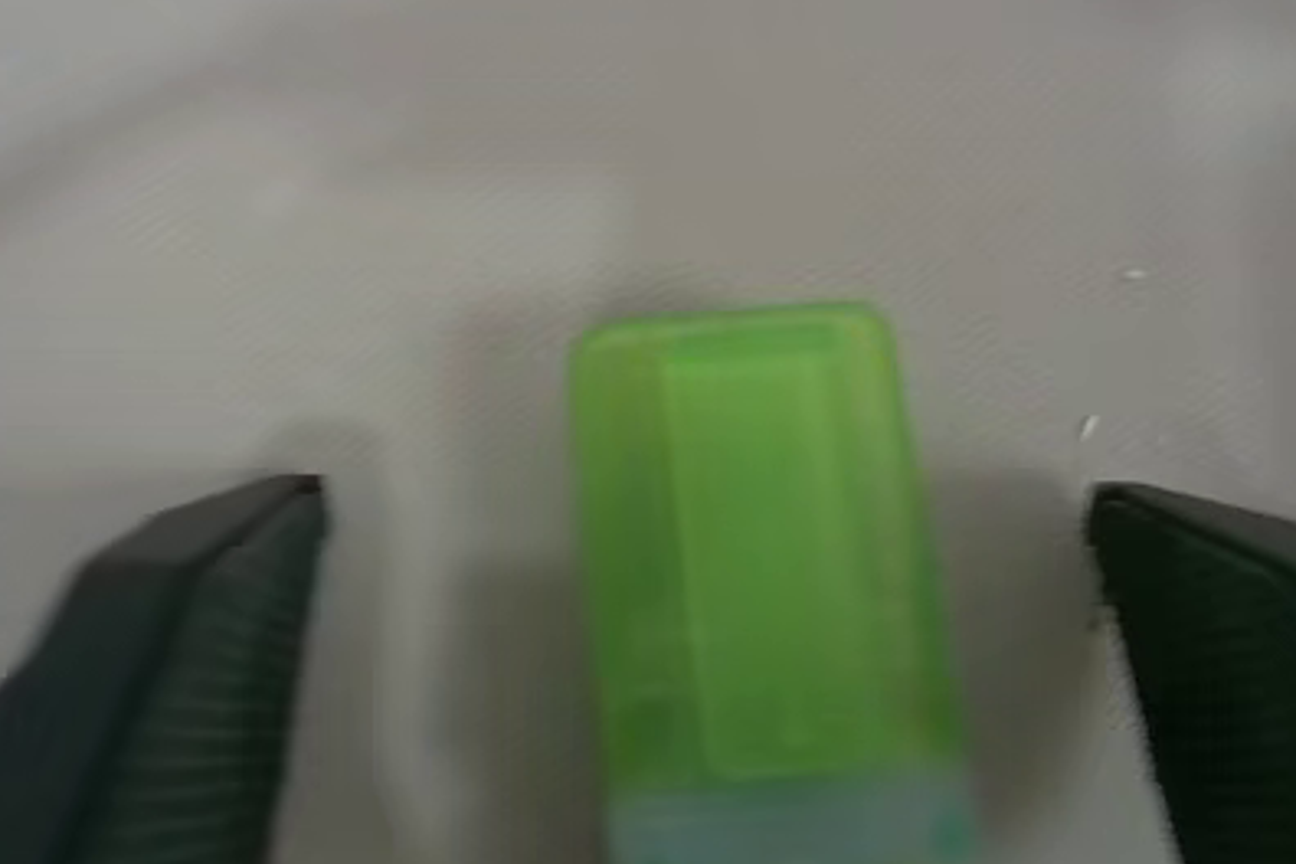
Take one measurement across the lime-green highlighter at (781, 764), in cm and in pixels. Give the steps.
Actual size ≈ 2.3 cm
Opposite edges: (609, 783), (961, 745)
Size in pixels = √((961 − 609)² + (783 − 745)²) = 354 px
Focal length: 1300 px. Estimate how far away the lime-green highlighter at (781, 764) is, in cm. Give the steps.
Distance from the camera = focal length × actual size ÷ size in pixels = 1300 × 2.3 ÷ 354 = 8.4 cm
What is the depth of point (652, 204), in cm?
11.0
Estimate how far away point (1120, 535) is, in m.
0.096
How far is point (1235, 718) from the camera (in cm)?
7.9
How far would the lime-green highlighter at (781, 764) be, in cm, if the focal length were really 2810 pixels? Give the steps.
Distance from the camera = focal length × actual size ÷ size in pixels = 2810 × 2.3 ÷ 354 = 18.3 cm
